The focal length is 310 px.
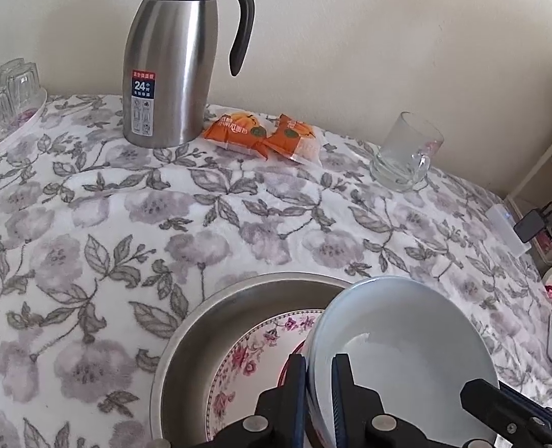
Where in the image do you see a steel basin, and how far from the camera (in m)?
(195, 330), 0.212 m

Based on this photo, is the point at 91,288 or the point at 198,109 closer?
the point at 91,288

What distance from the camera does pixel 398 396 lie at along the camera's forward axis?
5.41 inches

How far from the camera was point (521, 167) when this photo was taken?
60.6cm

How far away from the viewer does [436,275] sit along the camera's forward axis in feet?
1.237

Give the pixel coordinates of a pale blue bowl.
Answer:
(408, 340)

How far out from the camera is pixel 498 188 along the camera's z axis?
0.661m

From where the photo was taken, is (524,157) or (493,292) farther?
(524,157)

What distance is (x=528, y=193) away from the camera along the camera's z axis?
2.114ft

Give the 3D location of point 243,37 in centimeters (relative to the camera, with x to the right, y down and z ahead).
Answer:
(-4.6, -22.6, 32.9)

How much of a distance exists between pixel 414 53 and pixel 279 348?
1.758ft

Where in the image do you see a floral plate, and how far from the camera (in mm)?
(241,371), 209 mm

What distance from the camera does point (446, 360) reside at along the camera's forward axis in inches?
5.72

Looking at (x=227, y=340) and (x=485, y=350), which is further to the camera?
(x=227, y=340)

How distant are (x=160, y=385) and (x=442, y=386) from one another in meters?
0.175

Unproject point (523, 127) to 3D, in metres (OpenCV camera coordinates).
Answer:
(0.546, -0.257, 0.532)

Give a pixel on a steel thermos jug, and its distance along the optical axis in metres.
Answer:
(174, 60), 0.338 metres

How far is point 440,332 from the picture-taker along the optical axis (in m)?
0.151

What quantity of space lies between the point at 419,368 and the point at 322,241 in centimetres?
22.8

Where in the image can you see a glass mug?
(407, 151)

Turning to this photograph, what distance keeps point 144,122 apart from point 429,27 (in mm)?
485

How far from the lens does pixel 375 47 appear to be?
1.550ft
